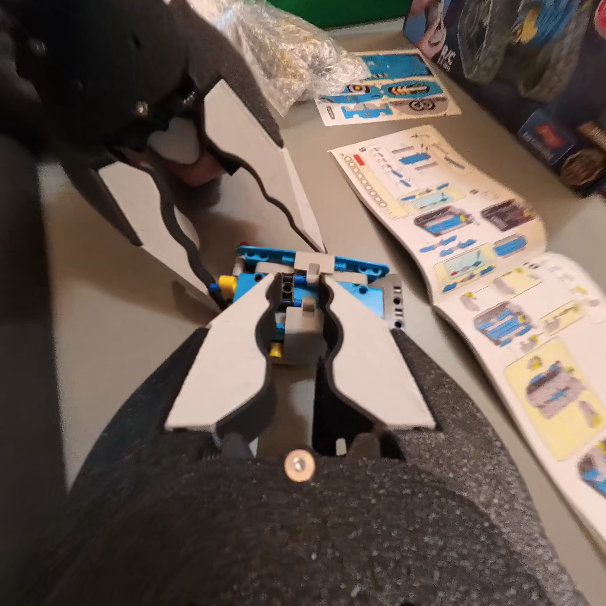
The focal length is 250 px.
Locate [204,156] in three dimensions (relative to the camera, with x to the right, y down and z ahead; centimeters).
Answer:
(-6.5, -9.7, 16.9)

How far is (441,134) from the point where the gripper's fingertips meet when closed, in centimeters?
26.4

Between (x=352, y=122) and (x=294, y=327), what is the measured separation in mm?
258

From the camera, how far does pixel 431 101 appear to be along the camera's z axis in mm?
302

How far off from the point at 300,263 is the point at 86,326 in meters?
0.154

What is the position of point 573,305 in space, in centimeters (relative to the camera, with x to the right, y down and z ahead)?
(21.0, 0.2, 19.8)

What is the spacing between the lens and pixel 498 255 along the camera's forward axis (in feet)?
0.692

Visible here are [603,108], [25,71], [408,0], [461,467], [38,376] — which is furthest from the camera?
[408,0]

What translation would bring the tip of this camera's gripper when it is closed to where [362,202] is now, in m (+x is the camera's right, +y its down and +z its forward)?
(0.056, -0.079, 0.085)

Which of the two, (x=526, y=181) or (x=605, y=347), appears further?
(x=526, y=181)

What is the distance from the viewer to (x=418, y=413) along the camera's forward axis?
0.215 feet

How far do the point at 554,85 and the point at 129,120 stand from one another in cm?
36.4

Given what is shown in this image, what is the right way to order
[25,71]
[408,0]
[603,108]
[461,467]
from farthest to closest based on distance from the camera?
[408,0]
[603,108]
[25,71]
[461,467]

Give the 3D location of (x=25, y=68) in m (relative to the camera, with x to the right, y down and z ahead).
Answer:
(-0.123, -0.104, 0.112)

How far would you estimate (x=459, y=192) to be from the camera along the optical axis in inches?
9.29

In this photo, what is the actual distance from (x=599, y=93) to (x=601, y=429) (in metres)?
0.276

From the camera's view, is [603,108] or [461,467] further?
[603,108]

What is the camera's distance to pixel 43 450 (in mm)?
137

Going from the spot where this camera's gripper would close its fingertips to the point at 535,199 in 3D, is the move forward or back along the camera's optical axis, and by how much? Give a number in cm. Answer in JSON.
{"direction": "forward", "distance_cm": 10.4}

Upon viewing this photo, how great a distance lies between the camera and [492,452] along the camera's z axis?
0.057m

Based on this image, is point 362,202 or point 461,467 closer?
point 461,467

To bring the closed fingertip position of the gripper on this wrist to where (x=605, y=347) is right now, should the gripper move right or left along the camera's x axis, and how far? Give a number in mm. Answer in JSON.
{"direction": "right", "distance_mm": 230}

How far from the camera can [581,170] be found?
251mm

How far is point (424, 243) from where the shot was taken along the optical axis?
0.205 m

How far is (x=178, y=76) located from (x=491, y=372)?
0.817 feet

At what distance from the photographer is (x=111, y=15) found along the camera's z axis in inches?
4.27

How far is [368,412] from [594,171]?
352 mm
